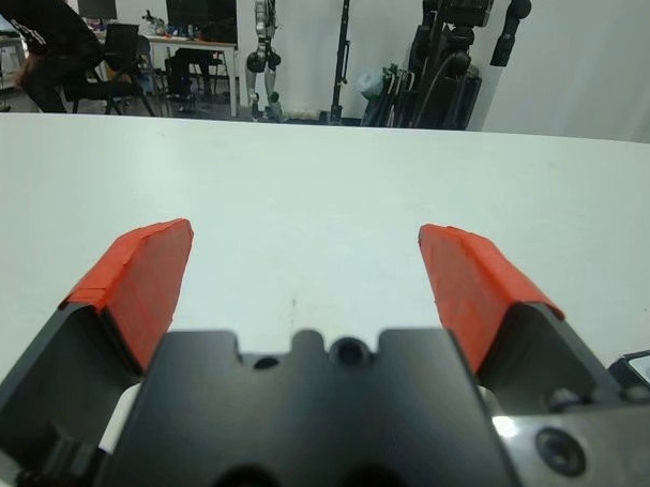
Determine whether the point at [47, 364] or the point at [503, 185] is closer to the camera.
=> the point at [47, 364]
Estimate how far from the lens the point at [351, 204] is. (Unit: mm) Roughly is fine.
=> 345 millimetres
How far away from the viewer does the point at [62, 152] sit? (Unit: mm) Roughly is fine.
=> 384 millimetres
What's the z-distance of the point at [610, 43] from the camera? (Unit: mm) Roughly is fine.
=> 2201 millimetres
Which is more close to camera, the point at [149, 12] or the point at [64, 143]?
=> the point at [64, 143]
